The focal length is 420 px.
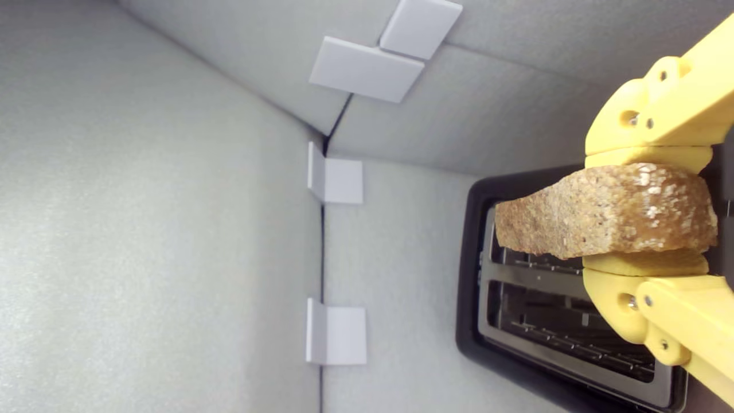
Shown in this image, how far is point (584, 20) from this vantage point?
0.467 meters

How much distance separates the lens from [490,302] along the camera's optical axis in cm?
52.9

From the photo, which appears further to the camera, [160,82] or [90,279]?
[160,82]

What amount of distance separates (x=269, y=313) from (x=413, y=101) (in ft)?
1.100

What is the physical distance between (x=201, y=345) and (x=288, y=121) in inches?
13.14

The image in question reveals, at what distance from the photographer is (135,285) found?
0.346 metres

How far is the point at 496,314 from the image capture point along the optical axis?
20.85 inches

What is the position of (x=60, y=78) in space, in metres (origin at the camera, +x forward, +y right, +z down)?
(0.358, -0.248, -0.114)

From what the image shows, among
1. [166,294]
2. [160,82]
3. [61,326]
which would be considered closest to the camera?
[61,326]

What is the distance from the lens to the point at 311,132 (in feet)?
2.110

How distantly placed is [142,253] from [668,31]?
60.0 cm

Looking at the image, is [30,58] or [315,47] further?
[315,47]

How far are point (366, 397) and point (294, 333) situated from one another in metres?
0.148

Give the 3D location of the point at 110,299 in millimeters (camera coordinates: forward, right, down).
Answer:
(326, -186, 65)

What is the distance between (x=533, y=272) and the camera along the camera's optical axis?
17.90 inches

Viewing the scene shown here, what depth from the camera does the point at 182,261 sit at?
38.9cm

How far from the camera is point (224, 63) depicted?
1.693ft
